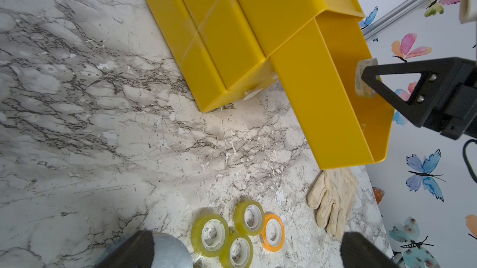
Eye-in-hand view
Operator: Grasp planning: width of the roll at (209,233), in millimeters? Digits only.
Robot: 48
